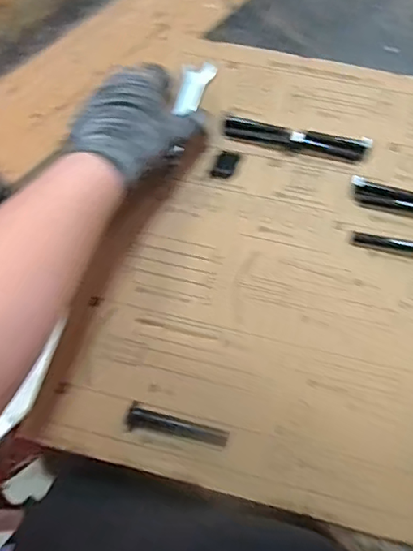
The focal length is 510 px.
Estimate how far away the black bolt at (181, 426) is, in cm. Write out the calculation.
Edges: (125, 415), (226, 445)
True size ≈ 7.6 cm
Size in pixels = √((226 − 125)² + (445 − 415)²) = 105 px
Distance from the camera = focal length × true size / size in pixels = 510 × 7.6 / 105 = 36.9 cm
